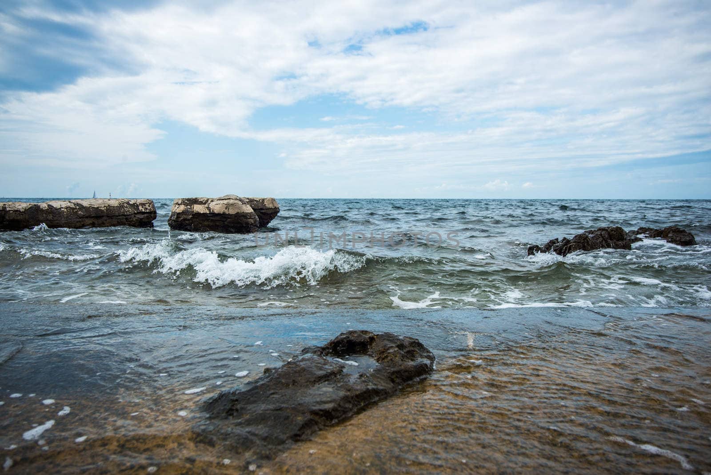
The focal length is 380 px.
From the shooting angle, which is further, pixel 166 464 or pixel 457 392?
pixel 457 392

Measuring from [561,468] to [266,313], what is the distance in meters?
3.46

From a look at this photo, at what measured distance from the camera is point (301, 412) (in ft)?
6.42

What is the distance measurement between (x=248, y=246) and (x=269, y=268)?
146 inches

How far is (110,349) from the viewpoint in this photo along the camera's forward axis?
3.07 m

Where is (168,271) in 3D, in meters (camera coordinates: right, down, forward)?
(-3.54, 0.64, 7.15)

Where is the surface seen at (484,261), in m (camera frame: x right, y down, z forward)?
(2.97, 0.56, 8.67)

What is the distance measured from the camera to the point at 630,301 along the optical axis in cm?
523

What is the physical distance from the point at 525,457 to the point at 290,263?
19.6 feet

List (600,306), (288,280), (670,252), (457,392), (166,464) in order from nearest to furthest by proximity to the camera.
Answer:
1. (166,464)
2. (457,392)
3. (600,306)
4. (288,280)
5. (670,252)

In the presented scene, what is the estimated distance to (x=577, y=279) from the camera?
664cm

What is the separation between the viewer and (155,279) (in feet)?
22.2

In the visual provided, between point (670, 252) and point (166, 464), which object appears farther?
point (670, 252)

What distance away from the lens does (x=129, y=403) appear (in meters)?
2.19

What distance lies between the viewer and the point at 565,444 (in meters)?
1.79

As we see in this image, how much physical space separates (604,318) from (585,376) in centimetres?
196

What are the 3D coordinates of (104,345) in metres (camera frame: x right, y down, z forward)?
(-2.10, 0.90, 3.16)

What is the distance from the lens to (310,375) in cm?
229

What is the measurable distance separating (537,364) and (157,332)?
332 cm

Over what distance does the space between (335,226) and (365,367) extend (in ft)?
50.0

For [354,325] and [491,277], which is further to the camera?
[491,277]

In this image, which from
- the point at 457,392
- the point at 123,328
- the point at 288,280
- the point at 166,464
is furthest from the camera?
the point at 288,280

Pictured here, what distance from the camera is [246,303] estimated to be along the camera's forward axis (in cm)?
538
